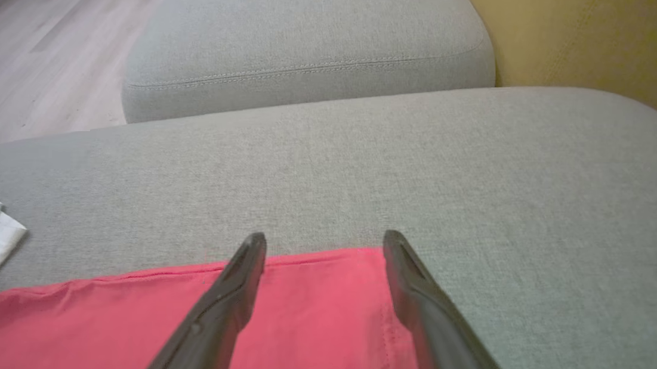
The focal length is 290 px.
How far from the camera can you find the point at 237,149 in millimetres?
252

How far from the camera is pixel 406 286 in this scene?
0.272 feet

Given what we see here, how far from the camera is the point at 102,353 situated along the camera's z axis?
146 mm

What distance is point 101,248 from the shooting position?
7.46 inches

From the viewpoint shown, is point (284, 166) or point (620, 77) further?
point (620, 77)

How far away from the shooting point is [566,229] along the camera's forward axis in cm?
18.7

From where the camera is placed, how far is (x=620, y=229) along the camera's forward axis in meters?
0.187

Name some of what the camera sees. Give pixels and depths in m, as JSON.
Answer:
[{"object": "yellow wall", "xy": [593, 32], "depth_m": 0.342}]

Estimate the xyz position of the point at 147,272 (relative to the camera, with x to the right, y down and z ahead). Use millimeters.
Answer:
(-113, 55, 174)

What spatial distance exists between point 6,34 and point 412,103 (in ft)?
7.201

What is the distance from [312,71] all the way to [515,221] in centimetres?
30.8

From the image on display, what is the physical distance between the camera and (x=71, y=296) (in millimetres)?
167

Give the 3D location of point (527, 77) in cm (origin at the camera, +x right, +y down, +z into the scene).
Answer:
(26.9, -14.4, 41.6)

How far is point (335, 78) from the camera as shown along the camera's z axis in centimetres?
40.6

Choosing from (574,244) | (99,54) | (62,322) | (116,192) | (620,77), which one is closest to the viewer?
(62,322)

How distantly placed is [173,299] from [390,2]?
46.3cm

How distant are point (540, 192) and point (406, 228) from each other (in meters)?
0.101

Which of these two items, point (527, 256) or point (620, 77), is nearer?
point (527, 256)
